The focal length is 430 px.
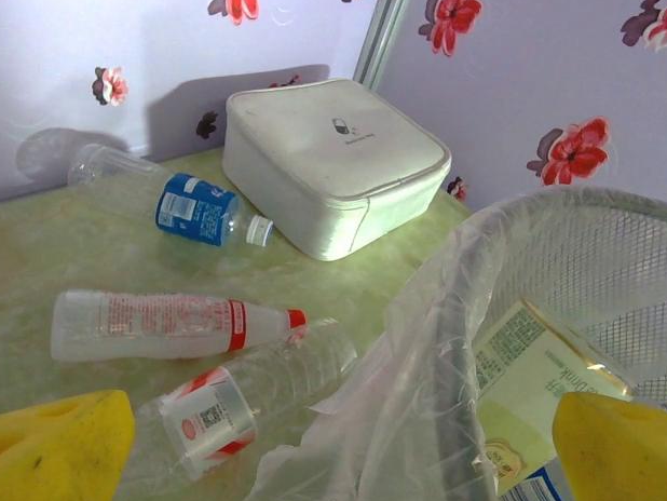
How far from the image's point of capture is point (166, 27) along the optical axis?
463 mm

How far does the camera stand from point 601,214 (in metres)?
0.193

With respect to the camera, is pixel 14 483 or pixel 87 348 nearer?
pixel 14 483

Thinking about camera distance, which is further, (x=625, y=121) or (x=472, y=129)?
(x=472, y=129)

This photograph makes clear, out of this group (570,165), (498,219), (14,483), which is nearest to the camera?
(14,483)

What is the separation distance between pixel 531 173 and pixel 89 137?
1.982ft

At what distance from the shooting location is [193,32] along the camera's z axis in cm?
49.0

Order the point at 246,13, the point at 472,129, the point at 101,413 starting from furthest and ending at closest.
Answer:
the point at 472,129 > the point at 246,13 > the point at 101,413

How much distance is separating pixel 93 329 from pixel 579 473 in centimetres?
32.3

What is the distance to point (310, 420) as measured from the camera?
36.9 centimetres

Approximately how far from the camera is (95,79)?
1.460 ft

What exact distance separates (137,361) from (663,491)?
1.226ft

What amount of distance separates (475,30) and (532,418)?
1.964ft

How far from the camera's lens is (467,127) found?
68.7 centimetres

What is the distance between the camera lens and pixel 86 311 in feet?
1.032

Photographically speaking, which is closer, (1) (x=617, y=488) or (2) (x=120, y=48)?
(1) (x=617, y=488)

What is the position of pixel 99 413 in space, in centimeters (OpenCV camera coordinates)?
(-4.6, 3.2, 8.3)

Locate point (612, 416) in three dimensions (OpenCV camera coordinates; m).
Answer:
(0.051, 0.030, 0.076)

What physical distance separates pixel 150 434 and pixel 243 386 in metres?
0.080

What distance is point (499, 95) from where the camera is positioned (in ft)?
2.084

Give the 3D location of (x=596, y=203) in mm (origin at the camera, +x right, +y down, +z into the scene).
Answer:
(119, -21, 189)

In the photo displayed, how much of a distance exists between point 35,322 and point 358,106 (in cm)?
46.4

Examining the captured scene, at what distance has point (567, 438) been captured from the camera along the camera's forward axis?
8.9 cm
